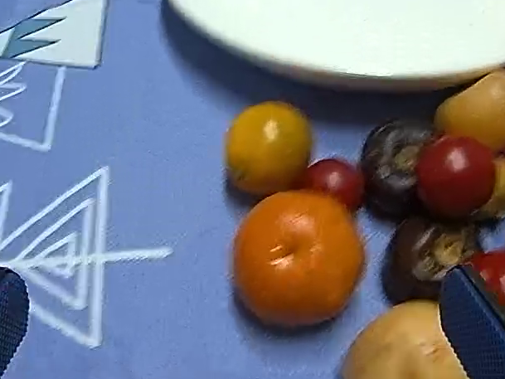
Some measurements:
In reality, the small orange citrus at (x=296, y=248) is 4.5 cm wide.
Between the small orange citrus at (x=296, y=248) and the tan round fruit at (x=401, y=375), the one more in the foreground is the tan round fruit.
